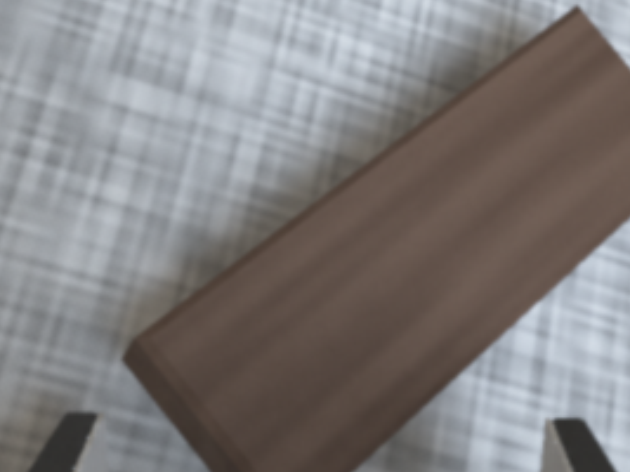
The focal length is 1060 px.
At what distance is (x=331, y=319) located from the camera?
0.130m

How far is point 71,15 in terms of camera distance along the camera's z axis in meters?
0.150

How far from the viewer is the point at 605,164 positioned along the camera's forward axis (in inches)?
5.88

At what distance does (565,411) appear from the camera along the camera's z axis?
153 millimetres

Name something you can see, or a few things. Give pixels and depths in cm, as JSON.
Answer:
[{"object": "block", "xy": [407, 272], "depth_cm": 13.5}]

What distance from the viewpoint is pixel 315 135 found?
155 millimetres

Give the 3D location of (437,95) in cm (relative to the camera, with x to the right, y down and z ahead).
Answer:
(1.9, -2.2, 16.3)

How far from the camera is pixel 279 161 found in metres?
0.152

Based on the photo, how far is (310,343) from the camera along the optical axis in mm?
129

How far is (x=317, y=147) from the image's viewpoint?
0.155m

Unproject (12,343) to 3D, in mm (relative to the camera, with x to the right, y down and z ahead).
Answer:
(-38, 14, 134)
